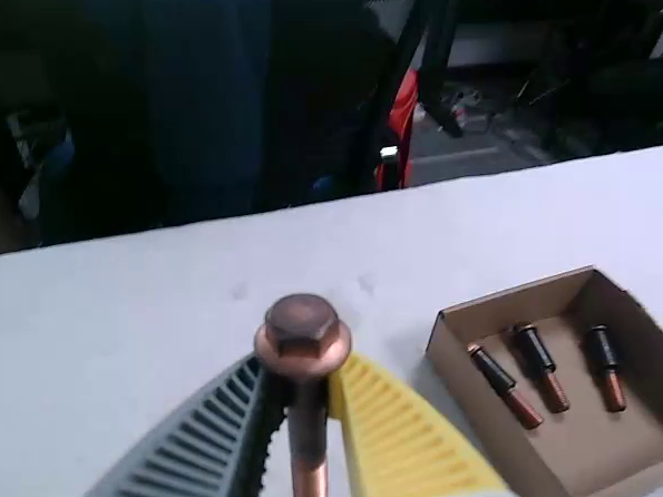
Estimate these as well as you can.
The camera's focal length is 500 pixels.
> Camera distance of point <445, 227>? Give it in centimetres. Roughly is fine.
54 cm
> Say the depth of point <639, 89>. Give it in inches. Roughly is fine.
75 in
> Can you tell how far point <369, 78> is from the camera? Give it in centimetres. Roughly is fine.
78 cm
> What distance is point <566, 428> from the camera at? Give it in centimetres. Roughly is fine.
38 cm
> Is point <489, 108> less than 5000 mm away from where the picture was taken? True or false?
true
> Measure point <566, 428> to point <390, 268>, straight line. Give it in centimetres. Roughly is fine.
20 cm
